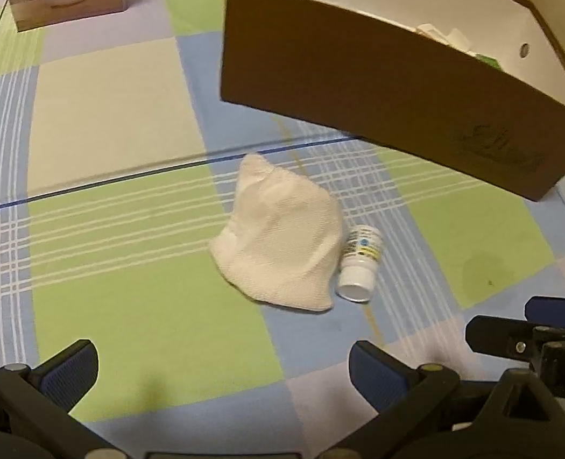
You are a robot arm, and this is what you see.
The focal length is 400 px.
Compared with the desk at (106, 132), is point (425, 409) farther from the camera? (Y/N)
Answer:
N.
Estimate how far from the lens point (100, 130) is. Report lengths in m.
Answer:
That's 0.302 meters.
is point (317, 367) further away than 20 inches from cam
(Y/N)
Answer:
N.
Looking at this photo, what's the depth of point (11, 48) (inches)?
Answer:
Somewhere near 13.3 inches.
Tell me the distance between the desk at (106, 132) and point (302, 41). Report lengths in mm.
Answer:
Best guess: 173 millimeters.
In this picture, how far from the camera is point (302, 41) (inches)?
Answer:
10.7 inches or so.
